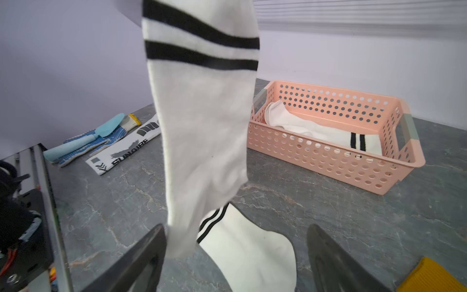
Am I, at my fingertips, closer than 10 cm to the basket at pixel (328, 162)? Write 1 for yes and 0 for no.
0
